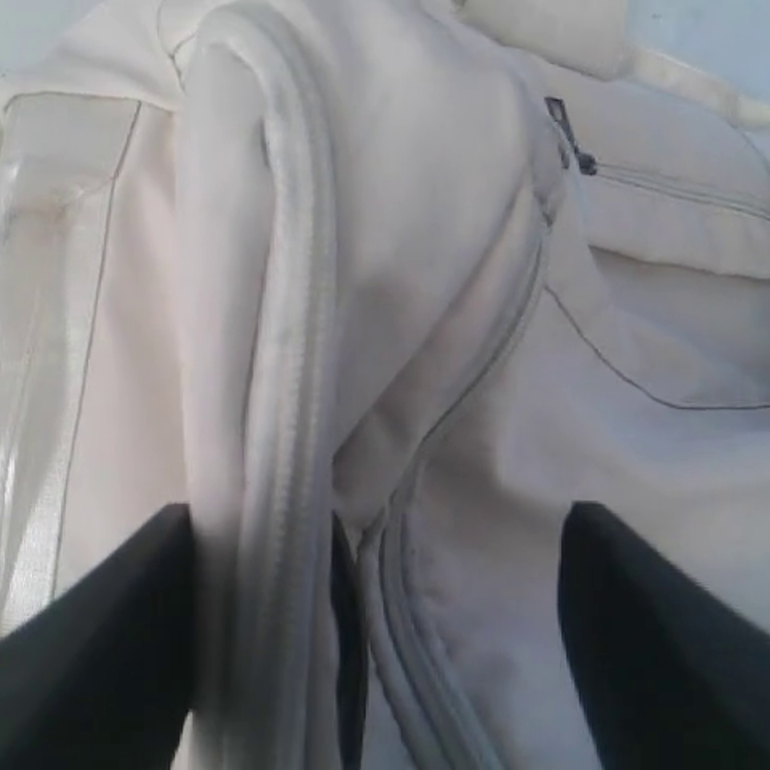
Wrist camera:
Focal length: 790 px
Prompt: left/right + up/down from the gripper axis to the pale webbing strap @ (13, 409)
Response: 10.1cm to the left; 2.1cm down

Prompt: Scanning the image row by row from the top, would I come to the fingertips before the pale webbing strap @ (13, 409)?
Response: No

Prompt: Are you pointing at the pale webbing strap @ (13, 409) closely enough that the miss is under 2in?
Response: No

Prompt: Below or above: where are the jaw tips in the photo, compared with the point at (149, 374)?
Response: Below

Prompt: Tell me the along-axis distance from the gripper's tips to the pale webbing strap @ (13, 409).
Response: Approximately 9.9cm

